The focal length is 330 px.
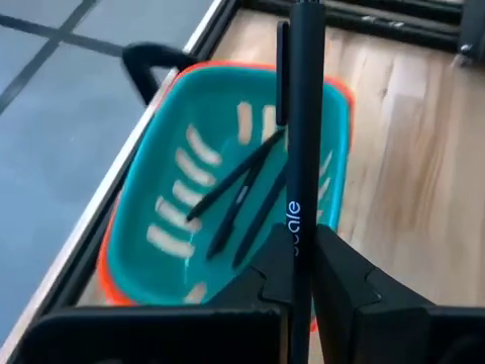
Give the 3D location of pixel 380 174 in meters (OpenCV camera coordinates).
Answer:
(0.151, -0.008, 0.344)

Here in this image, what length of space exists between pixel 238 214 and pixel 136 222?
0.357 feet

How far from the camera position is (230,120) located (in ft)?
1.172

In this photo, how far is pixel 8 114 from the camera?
164.5 centimetres

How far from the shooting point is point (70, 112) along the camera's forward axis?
5.252 feet

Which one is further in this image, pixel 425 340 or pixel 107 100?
pixel 107 100

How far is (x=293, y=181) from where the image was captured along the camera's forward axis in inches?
3.69

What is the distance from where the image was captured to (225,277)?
0.314 metres

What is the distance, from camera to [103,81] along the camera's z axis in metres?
1.667

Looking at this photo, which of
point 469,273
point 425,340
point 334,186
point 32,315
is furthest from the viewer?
point 32,315

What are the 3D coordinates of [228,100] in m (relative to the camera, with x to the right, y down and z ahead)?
(-0.013, -0.082, 0.336)

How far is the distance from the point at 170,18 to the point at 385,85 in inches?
67.51

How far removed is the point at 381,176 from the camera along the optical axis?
1.125 ft

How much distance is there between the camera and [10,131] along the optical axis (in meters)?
1.595

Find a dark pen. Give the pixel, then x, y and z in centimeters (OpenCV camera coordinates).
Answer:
(301,133), at (1.7, -1.4, 9.0)

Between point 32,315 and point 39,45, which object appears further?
point 39,45

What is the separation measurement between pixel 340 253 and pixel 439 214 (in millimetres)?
296

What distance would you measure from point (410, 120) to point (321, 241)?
0.342m
